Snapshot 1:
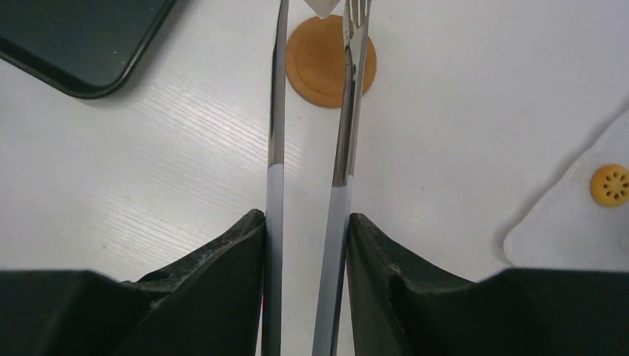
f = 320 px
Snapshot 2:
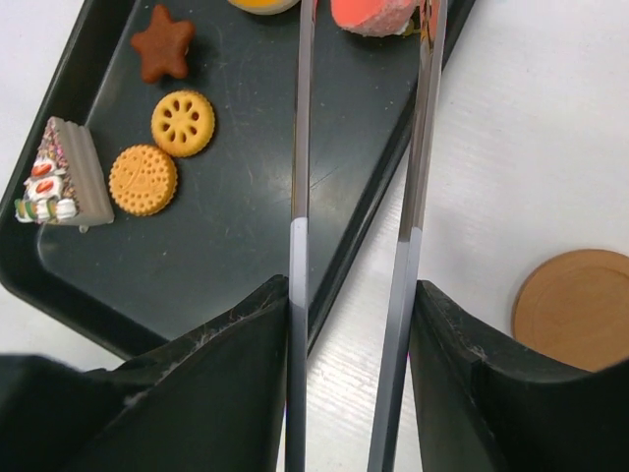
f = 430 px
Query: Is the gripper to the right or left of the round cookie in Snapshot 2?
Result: right
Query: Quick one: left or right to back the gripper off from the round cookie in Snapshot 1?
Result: left
